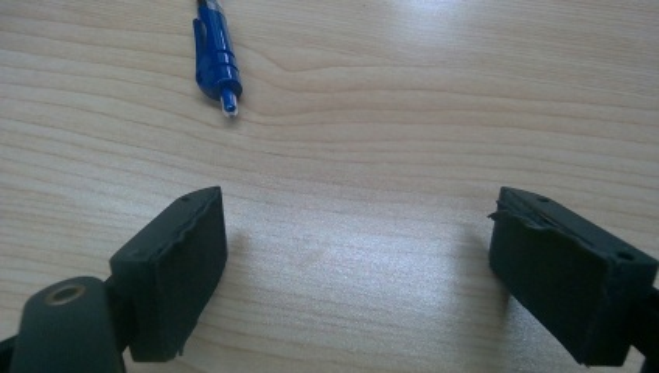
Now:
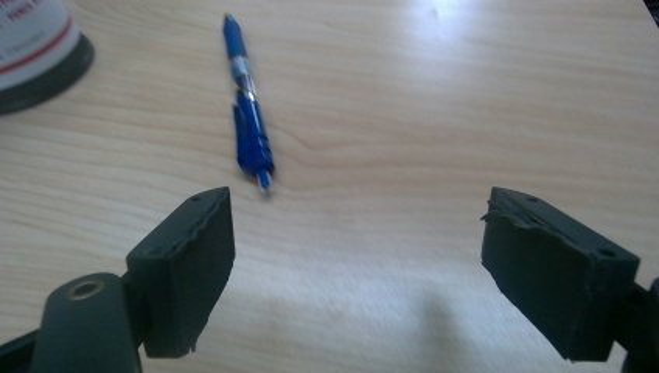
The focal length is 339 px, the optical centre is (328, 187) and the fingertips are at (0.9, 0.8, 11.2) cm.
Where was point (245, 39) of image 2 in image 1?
out of view
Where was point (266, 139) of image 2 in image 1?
[233, 56]
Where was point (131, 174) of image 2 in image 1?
[67, 97]
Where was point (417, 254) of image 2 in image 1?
[406, 185]
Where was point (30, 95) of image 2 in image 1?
out of view
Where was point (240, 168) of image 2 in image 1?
[200, 91]
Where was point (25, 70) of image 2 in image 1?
out of view
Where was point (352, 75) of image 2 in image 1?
out of view
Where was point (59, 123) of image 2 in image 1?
out of view
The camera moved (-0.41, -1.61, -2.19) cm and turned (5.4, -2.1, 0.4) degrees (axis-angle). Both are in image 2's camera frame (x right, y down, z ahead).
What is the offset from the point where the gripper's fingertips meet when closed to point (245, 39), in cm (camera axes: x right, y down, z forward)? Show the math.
In image 1: out of view, so can't triangulate
Estimated depth ≈ 22.2 cm
Right of the camera = (x − centre x) × depth ÷ focal length = (245 − 328) × 22.2 ÷ 339 = -5.4 cm
Down from the camera = (y − centre y) × depth ÷ focal length = (39 − 187) × 22.2 ÷ 339 = -9.7 cm
Offset = (right, down, depth) − fingertips = (-5.4, -9.7, 22.2) − (0.9, 0.8, 11.2) = (-6.3, -10.5, 11.0) cm
Between the fingers? no
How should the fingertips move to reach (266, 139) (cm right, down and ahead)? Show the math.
In image 1: (233, 56)
Lens distortion: small
Corrected for the turn = (233, 56) rotated by (-5.4, 2.1, -0.4) degrees = (248, 93)
Disparity in y = 93 − 139 = -46 px
Pixels from centre = 93 − 187 = -94 px
Depth = (focal length × move down − pixels from centre × move ahead) ÷ disparity = (339 × (-1.61) − (-94) × (-2.19)) ÷ (-46) = (-545.79 − 205.86) ÷ (-46) = -751.65 ÷ (-46) = 16.3 cm
Right of the camera = (x − centre x) × depth ÷ focal length = (266 − 328) × 16.3 ÷ 339 = -3.0 cm
Down from the camera = (y − centre y) × depth ÷ focal length = (139 − 187) × 16.3 ÷ 339 = -2.3 cm
Offset = (right, down, depth) − fingertips = (-3.0, -2.3, 16.3) − (0.9, 0.8, 11.2) = (-3.9, -3.1, 5.1) cm
Between the fingers? no
